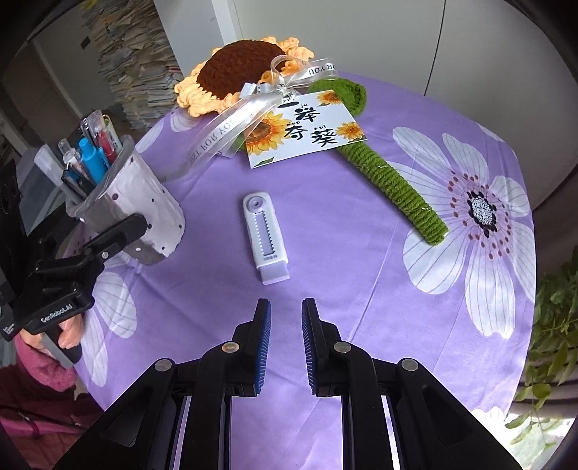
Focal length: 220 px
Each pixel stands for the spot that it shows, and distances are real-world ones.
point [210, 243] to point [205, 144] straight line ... 0.096m
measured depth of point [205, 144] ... 0.186m
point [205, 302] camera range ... 0.167m
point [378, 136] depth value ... 0.219m
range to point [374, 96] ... 0.253m
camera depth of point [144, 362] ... 0.150m
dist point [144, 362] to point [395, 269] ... 0.231m
